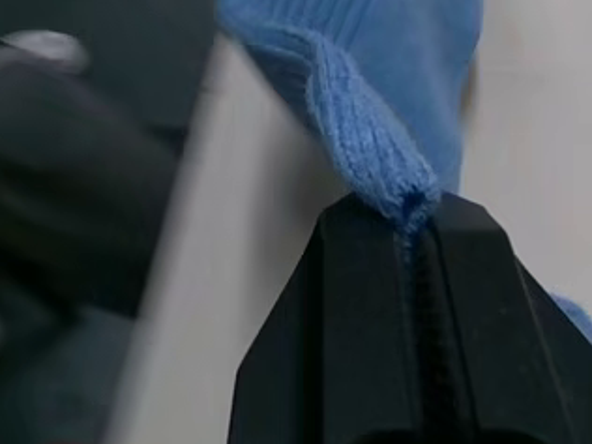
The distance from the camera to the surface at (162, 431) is sixteen centimetres.
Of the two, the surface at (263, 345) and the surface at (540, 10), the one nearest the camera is the surface at (263, 345).
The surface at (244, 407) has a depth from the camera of seven centimetres.
